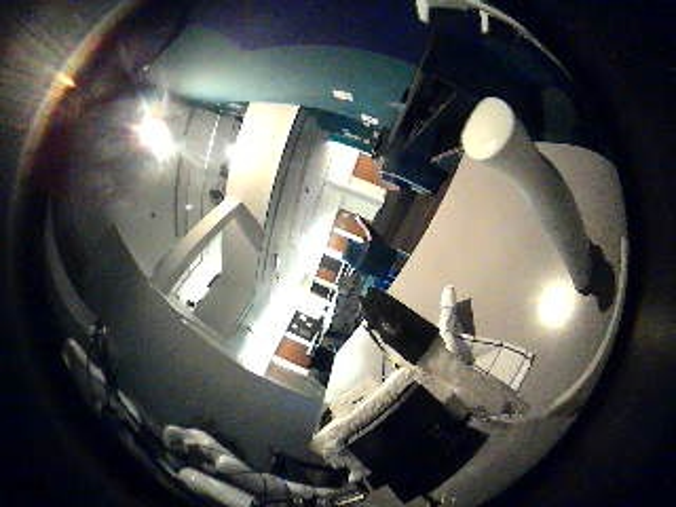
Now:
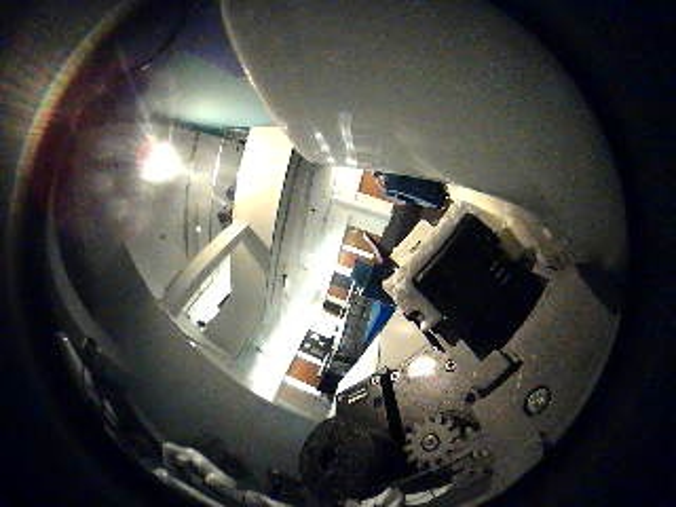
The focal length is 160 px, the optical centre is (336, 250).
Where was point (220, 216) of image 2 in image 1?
[212, 193]
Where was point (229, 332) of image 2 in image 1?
[219, 312]
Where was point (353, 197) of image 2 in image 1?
[347, 180]
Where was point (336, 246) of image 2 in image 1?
[327, 228]
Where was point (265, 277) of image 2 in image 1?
[256, 257]
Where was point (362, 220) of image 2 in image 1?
[354, 204]
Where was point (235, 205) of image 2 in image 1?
[229, 183]
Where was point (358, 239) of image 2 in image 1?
[349, 223]
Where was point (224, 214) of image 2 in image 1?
[217, 191]
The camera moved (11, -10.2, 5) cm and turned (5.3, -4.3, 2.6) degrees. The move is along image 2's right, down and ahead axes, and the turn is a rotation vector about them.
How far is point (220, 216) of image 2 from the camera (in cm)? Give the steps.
Match in image 1: (212, 193)
Lens distortion: too large to triangulate
Depth by eye ≈ 399.0 cm
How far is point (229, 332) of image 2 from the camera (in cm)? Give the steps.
Match in image 1: (219, 312)
Lens distortion: too large to triangulate
Depth by eye ≈ 351.3 cm
